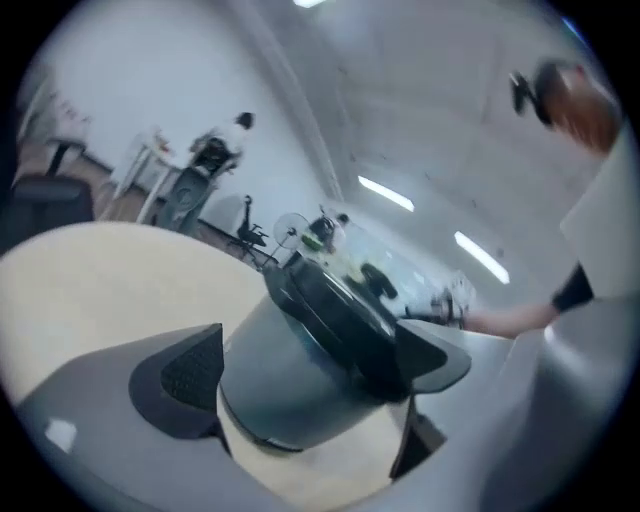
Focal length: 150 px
camera to the spot at (426, 173) distance pls
Round it.
Roughly 2.7m
depth from camera for the spot at (365, 198)
Round it.
Roughly 4.4m
Depth estimate for the spot at (419, 282), please. Round it.
Roughly 3.4m
